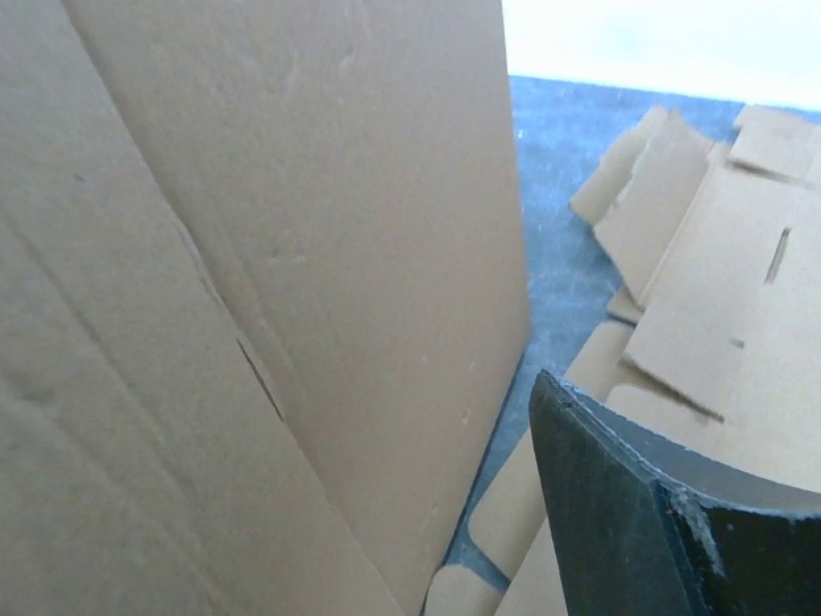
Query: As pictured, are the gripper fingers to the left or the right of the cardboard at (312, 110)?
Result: right
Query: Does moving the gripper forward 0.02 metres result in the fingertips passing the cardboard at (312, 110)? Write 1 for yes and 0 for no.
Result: 0
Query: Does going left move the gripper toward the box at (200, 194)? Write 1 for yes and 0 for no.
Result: 1
